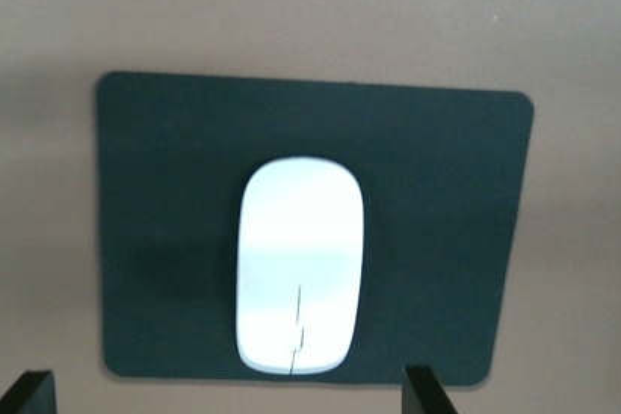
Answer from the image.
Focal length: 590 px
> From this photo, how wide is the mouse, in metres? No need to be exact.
0.06 m
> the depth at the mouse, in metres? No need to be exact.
0.28 m
